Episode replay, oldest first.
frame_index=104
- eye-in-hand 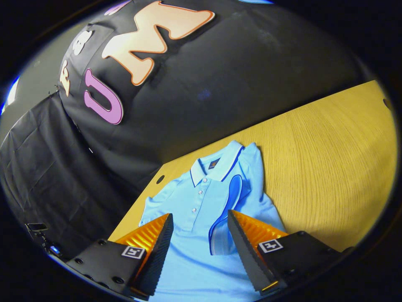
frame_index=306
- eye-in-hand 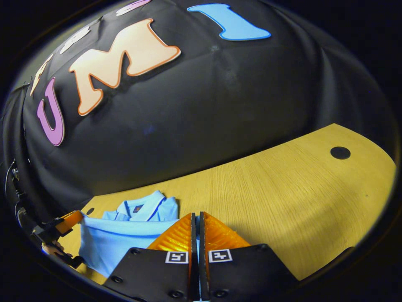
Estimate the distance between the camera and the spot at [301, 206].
Roughly 149mm.
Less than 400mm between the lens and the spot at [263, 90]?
Yes.
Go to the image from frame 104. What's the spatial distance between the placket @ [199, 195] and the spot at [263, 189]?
Roughly 146mm.
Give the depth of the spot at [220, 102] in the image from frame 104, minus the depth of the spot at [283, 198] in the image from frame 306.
170mm.
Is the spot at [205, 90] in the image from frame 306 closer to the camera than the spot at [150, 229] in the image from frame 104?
No.
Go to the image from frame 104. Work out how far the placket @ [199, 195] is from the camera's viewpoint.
Roughly 284mm.
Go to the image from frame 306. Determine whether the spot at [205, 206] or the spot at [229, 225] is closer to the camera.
The spot at [229, 225].
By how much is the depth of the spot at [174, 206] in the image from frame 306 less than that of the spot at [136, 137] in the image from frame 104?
296mm.
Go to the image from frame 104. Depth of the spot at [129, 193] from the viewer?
Roughly 905mm.
